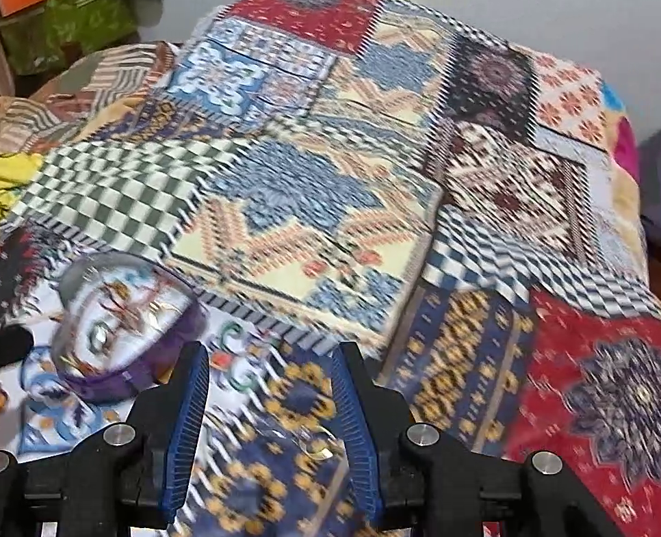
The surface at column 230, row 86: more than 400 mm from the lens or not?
Yep.
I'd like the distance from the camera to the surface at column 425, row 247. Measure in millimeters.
~306 mm.
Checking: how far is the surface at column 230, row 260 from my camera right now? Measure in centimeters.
~28.6 cm.
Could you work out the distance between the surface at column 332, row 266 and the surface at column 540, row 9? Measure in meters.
~1.308 m.
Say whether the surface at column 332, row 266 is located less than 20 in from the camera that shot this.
Yep.
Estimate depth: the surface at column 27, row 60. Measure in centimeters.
~121.8 cm.
